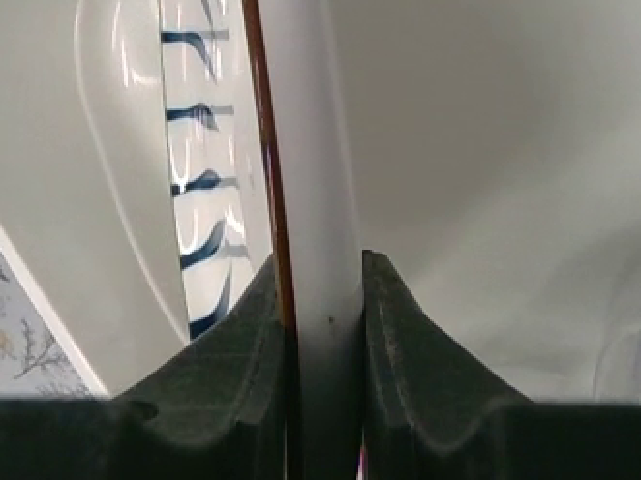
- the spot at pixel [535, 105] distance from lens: 24.4 centimeters
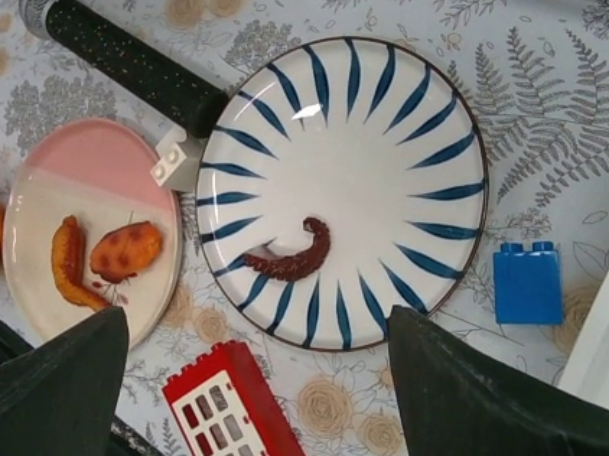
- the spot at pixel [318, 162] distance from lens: 38.6 centimeters
